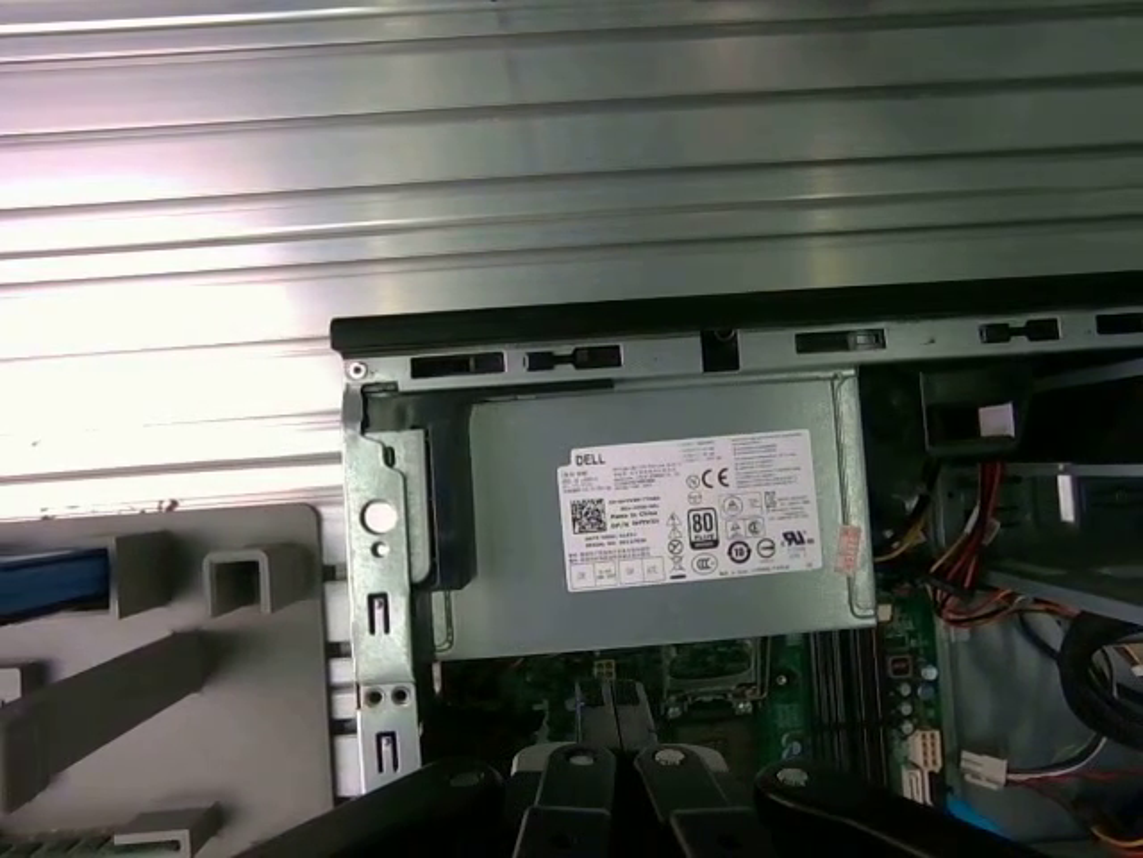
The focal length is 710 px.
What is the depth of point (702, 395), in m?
0.214
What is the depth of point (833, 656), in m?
0.348
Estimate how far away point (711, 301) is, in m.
0.205
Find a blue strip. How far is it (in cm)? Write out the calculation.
Location: (54, 580)
Opposite edges: (50, 553), (57, 611)
Span in pixels = sqrt((57 - 50)^2 + (611 - 553)^2) = 58 px
Actual span ≈ 2.5 cm
Distance = focal length * actual span / span in pixels = 710 * 2.5 / 58 = 30.6 cm
